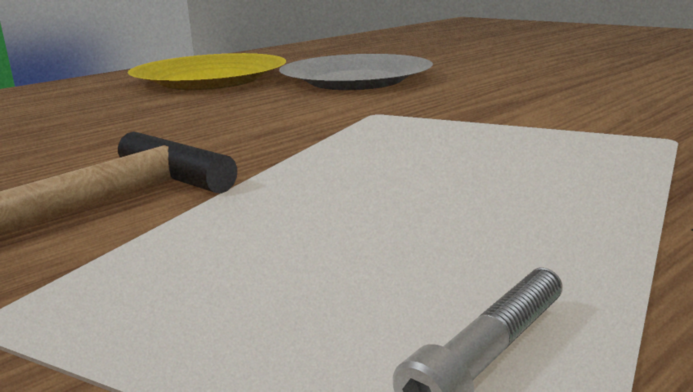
**Question:** In this picture, how far from the camera is the plate at x=355, y=70? In inches, please. Return JSON.
**Answer:** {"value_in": 33.7}

**Question:** Please tell me the depth of the bolt at x=479, y=339 as seen from the camera. In inches, please. Return JSON.
**Answer:** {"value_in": 9.1}

**Question:** What's the depth of the hammer at x=116, y=180 in this frame? In inches, please. Return JSON.
**Answer:** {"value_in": 16.8}

**Question:** What's the distance from my viewpoint to the spot at pixel x=400, y=64? In inches, please. Return JSON.
**Answer:** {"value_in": 33.2}

**Question:** For the spot at pixel x=167, y=377 and the spot at pixel x=579, y=106, which is farther from the camera? Return JSON.
**Answer:** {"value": "spot at pixel x=579, y=106"}

**Question:** how far apart the spot at pixel x=271, y=61 and the plate at x=355, y=70
In inches, please. Return JSON.
**Answer:** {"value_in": 4.7}

**Question:** depth check: the spot at pixel x=321, y=223 beyond the spot at pixel x=437, y=377? Return JSON.
**Answer:** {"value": true}

